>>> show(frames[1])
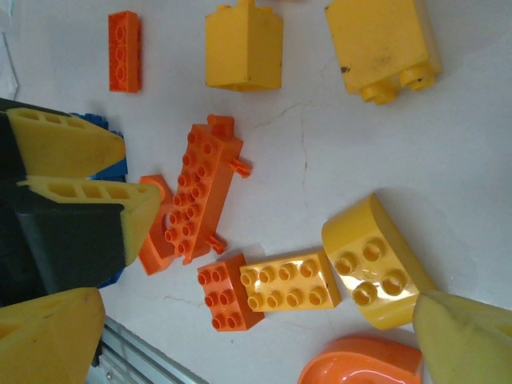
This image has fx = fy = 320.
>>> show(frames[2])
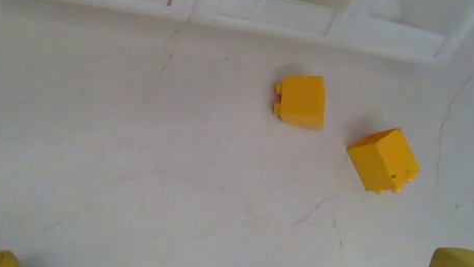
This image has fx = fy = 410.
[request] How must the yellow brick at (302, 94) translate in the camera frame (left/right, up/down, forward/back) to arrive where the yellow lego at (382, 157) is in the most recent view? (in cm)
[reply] right: 6.2, down: 4.6, forward: 0.7
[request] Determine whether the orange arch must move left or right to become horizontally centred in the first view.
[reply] left
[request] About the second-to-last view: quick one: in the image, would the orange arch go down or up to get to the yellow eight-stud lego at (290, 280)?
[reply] up
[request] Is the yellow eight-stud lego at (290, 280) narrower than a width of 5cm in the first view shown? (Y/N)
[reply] Y
